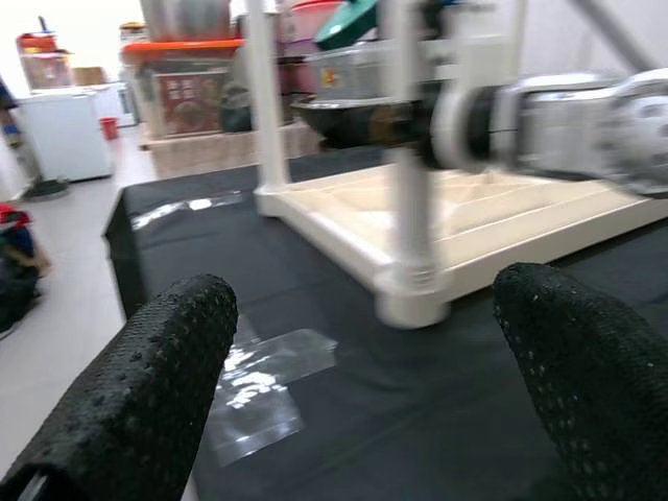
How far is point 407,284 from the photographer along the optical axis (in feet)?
1.037

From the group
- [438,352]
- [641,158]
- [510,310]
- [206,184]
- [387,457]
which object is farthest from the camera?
[206,184]

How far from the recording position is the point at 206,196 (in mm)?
701

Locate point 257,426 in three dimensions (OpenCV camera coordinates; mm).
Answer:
(-50, 111, 266)

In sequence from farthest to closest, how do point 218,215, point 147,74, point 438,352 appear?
1. point 147,74
2. point 218,215
3. point 438,352

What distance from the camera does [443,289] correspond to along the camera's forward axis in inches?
12.67

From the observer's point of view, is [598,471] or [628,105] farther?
[628,105]

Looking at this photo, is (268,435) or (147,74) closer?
(268,435)

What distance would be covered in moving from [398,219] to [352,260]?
0.391 feet

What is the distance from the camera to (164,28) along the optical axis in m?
1.215

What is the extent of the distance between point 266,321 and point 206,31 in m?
1.181

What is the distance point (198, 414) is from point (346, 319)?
28.8 cm

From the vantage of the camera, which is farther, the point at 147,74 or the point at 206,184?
the point at 147,74

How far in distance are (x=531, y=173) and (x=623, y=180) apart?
4.4 cm

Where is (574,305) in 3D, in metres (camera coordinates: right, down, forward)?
(0.042, 0.010, 0.074)

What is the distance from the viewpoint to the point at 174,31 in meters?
1.225

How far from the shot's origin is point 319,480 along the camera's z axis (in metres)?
0.228

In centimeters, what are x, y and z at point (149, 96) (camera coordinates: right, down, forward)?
(-56.2, -46.6, 127.1)

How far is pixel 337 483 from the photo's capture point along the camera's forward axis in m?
0.226

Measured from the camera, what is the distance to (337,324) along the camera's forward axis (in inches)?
14.02

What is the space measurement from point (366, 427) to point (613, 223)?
34.9 centimetres

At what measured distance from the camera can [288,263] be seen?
0.464m

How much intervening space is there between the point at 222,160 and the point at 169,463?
1352mm
